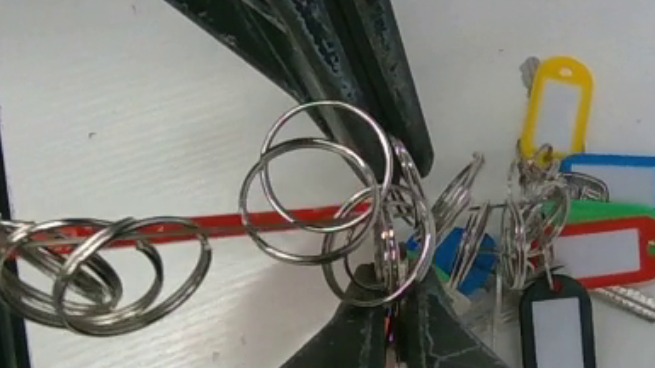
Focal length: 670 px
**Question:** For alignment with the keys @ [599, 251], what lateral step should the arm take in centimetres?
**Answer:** Right: 6.5 centimetres

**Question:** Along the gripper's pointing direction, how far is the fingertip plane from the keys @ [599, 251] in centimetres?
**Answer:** 4.3 centimetres

